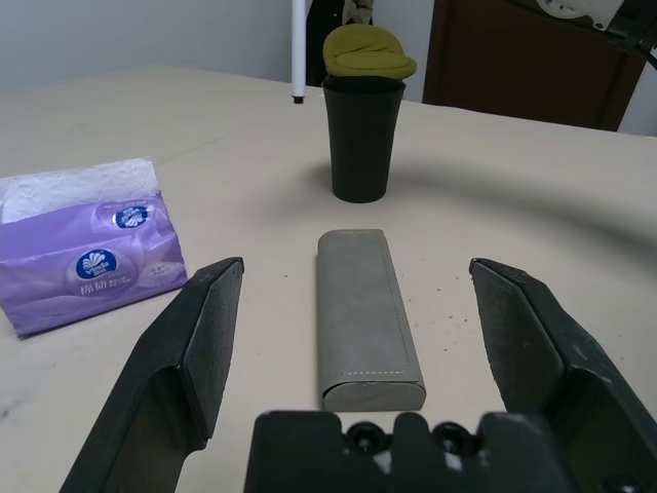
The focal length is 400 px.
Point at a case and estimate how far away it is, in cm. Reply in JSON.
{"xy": [361, 313], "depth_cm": 25.9}
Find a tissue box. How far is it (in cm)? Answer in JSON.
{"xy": [86, 257], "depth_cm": 26.9}
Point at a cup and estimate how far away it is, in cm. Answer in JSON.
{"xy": [361, 139], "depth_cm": 38.9}
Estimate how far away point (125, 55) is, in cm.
149.5
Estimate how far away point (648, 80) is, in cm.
173.7
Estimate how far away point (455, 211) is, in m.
0.42
